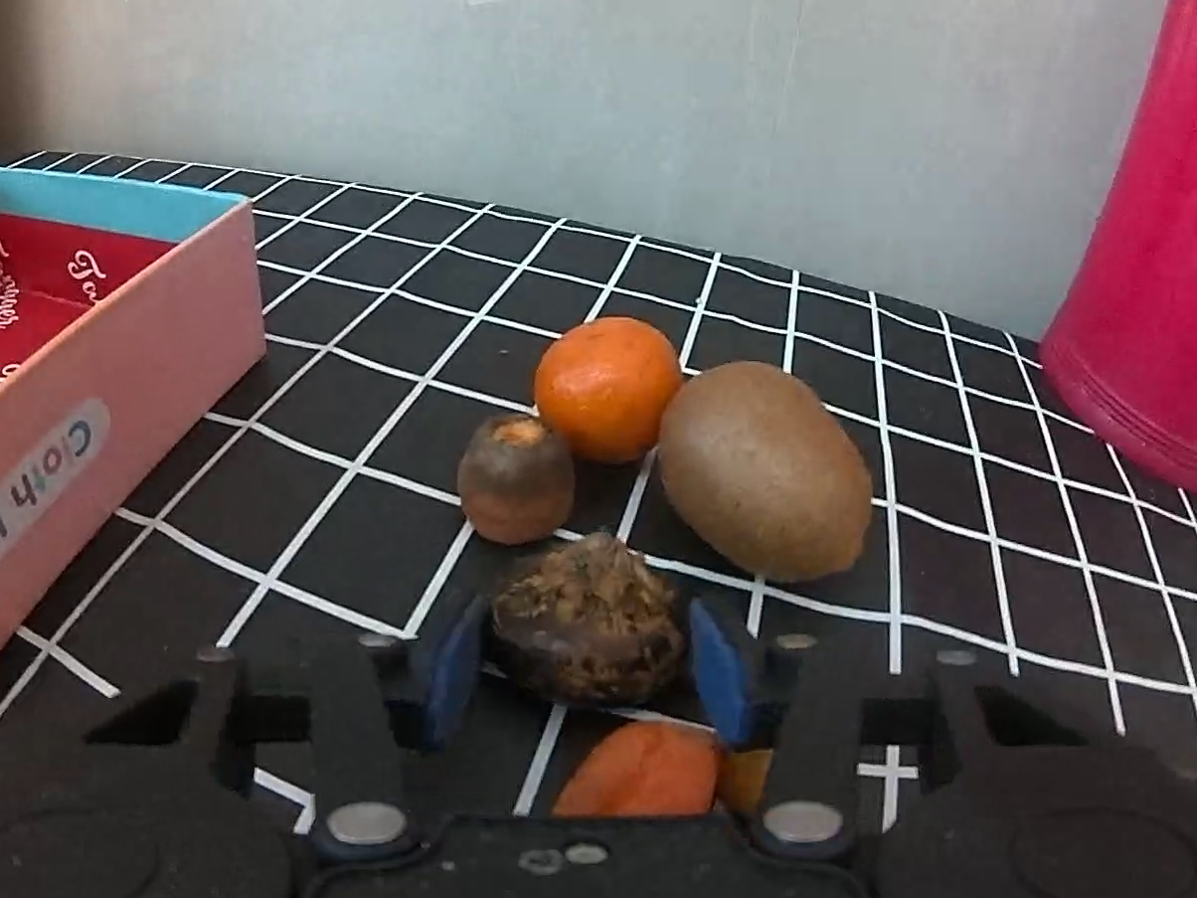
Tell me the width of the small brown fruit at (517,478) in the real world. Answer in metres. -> Roughly 0.030 metres.
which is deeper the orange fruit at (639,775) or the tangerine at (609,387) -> The tangerine.
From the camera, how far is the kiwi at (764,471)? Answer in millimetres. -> Roughly 171 millimetres.
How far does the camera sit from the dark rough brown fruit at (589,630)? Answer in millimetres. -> Roughly 129 millimetres.
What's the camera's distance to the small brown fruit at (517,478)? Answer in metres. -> Roughly 0.182 metres.
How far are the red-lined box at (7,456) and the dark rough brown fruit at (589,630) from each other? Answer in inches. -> Roughly 5.3 inches.
